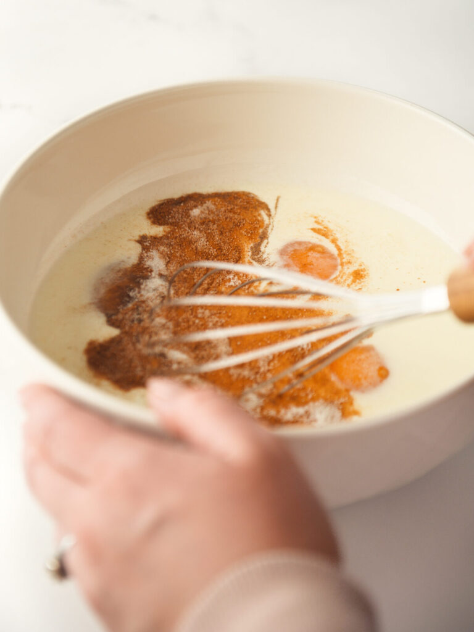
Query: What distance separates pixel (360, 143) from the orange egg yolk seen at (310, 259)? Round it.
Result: around 0.10 m
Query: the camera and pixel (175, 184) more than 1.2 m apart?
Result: no
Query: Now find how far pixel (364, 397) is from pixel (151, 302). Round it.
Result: around 0.12 m
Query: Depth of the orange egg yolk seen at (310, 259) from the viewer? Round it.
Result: around 0.55 m
